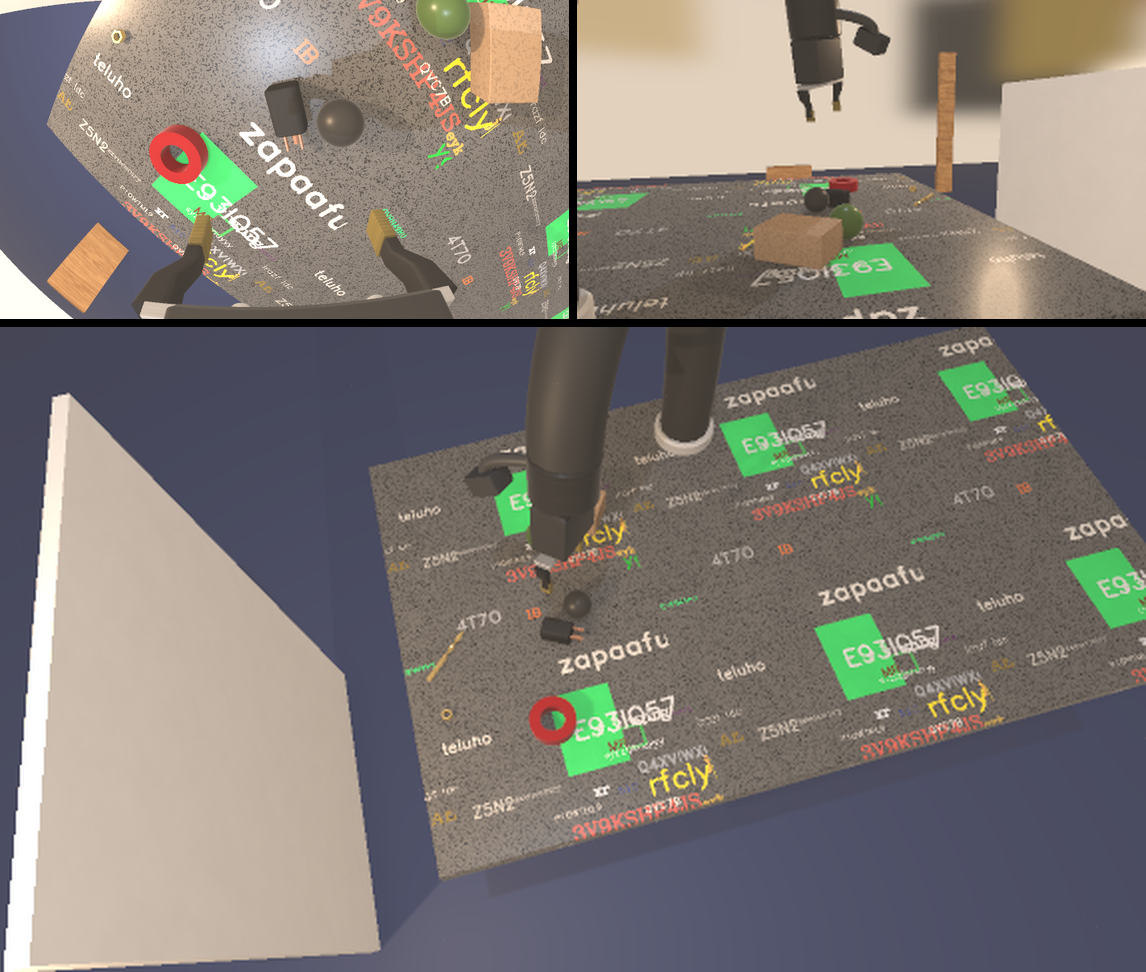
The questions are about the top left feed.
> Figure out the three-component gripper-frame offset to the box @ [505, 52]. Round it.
17 cm to the right, 8 cm up, 8 cm forward
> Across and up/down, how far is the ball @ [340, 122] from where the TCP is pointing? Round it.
4 cm to the right, 1 cm up
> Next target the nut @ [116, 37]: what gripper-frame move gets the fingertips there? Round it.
16 cm to the left, 8 cm up, 18 cm forward
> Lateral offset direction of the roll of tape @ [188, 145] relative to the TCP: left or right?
left
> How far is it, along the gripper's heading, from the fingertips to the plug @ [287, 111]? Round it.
12 cm
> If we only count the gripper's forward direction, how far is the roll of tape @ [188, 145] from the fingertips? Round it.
15 cm
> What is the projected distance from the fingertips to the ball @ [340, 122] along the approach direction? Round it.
10 cm
